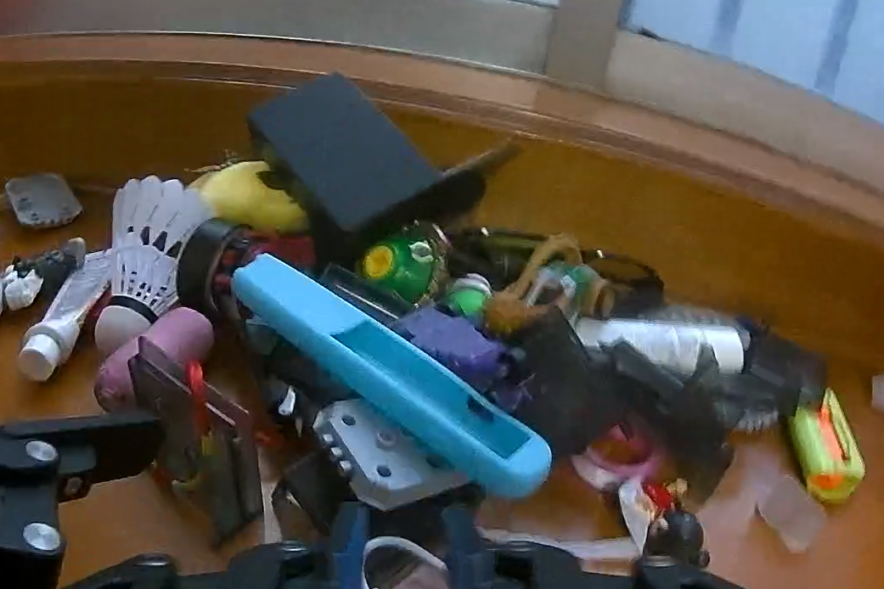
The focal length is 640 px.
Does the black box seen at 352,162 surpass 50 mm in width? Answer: Yep
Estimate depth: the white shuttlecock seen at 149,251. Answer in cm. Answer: 28 cm
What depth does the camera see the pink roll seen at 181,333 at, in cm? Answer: 26 cm
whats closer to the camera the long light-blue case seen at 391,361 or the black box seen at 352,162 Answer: The long light-blue case
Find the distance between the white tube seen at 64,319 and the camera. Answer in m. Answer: 0.27 m
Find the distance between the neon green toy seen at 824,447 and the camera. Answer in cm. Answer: 27 cm
